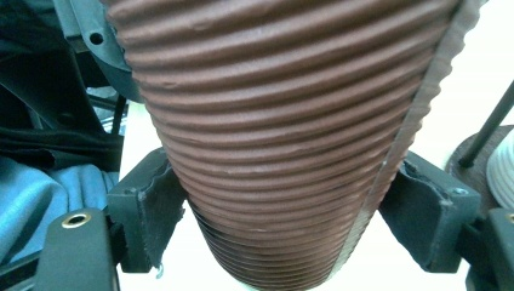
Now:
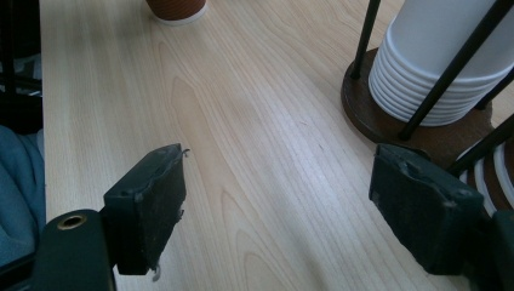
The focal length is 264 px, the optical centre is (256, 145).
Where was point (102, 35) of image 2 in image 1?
hidden
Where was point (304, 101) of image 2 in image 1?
hidden
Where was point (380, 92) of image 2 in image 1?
[509, 195]
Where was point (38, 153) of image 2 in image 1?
hidden
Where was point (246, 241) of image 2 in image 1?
out of view
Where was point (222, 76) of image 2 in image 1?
hidden
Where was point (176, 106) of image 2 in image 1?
hidden
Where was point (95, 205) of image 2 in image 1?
hidden
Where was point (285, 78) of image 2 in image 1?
hidden
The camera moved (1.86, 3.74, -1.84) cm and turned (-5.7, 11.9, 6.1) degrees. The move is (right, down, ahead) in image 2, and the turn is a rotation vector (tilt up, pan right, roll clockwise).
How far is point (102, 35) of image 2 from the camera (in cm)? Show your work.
Same point in image 1: hidden, so can't triangulate
Depth by eye ≈ 29.6 cm
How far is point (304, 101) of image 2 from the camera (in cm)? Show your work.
Same point in image 1: hidden, so can't triangulate
Depth by eye ≈ 22.4 cm
